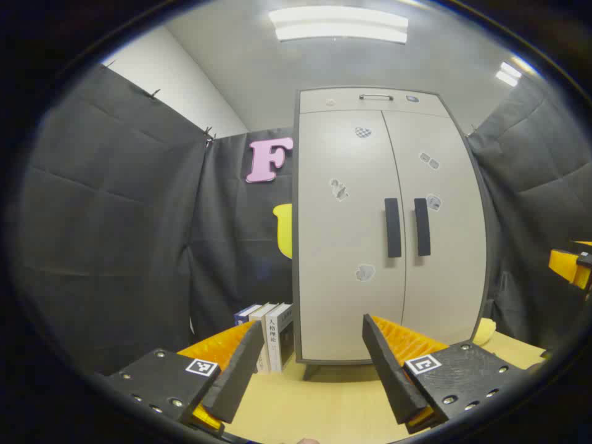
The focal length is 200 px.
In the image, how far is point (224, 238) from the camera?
104.1 cm

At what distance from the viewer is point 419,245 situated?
0.359 m

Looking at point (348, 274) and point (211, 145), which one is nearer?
point (348, 274)

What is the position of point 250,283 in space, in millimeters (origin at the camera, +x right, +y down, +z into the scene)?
(-247, 375, 990)

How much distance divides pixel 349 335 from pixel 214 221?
37.24 inches

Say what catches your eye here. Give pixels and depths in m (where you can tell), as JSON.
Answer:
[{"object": "pale grey double-door shoe cabinet", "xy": [385, 228], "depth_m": 0.416}, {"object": "wooden table", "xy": [317, 401]}]

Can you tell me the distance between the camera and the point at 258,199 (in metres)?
1.075

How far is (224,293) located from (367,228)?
36.34 inches

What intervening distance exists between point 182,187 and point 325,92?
928mm

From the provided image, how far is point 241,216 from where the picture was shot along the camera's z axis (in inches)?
41.95

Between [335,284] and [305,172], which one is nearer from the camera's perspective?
[335,284]

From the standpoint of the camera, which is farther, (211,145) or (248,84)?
(248,84)

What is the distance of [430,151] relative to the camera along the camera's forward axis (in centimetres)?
39.8

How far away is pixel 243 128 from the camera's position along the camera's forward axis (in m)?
2.502

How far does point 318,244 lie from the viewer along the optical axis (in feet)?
1.507

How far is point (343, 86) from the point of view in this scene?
53.0 cm

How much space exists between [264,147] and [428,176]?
3.310 feet

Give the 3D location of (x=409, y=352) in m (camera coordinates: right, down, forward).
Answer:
(0.060, 0.081, 0.071)
